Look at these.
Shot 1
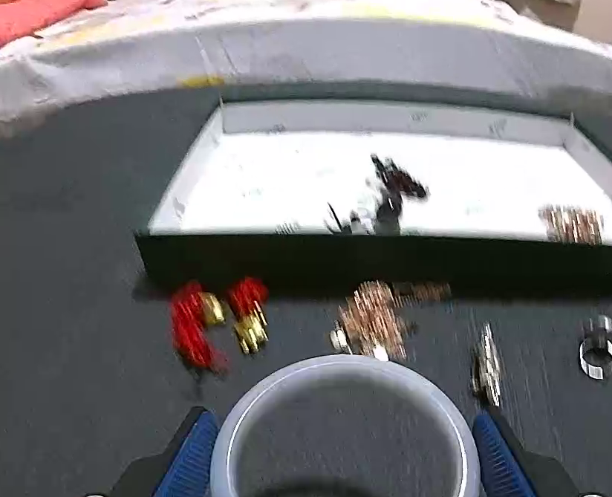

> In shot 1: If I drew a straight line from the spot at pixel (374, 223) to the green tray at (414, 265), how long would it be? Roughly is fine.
about 60 millimeters
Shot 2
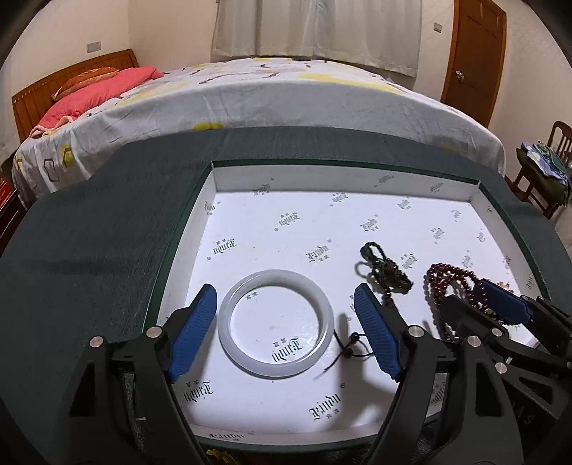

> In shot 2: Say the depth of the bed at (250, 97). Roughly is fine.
about 389 millimeters
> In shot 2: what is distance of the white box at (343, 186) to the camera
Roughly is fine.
about 214 millimeters
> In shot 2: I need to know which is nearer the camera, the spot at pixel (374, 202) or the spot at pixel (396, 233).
the spot at pixel (396, 233)
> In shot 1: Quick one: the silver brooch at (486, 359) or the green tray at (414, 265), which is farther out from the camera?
the green tray
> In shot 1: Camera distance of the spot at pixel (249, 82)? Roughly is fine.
about 633 millimeters
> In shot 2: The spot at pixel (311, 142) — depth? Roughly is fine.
about 340 millimeters
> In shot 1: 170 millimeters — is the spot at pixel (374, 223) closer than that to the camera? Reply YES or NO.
NO
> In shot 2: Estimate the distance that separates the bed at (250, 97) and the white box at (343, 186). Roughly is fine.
about 317 millimeters
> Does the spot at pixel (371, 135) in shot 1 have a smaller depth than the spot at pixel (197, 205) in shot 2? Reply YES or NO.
NO
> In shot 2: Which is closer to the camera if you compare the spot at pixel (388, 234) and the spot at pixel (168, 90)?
the spot at pixel (388, 234)
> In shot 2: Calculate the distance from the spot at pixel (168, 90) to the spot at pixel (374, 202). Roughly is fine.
about 571 millimeters
